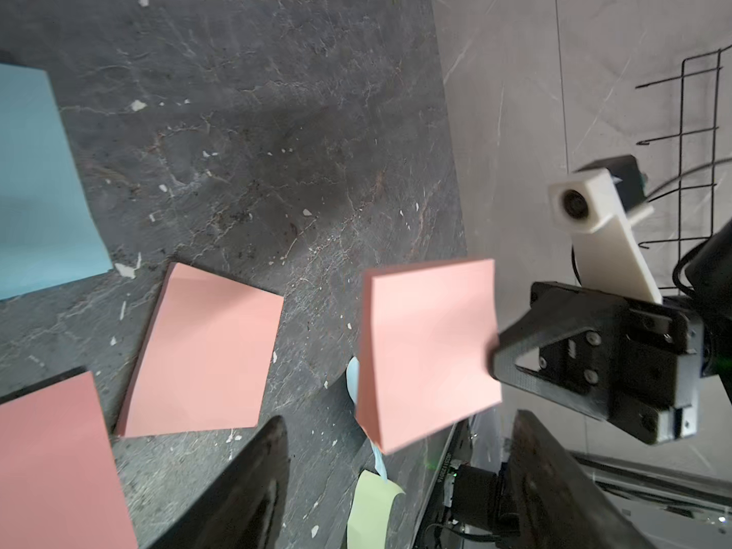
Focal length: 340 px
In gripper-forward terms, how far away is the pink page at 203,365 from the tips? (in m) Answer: 0.074 m
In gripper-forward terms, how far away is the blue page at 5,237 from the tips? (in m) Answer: 0.043 m
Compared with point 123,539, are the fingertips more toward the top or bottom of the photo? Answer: top
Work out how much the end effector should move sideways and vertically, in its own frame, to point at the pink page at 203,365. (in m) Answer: left 0.106 m, down 0.050 m
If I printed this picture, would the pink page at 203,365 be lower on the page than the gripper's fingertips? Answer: no
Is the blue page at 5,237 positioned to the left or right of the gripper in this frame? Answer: left
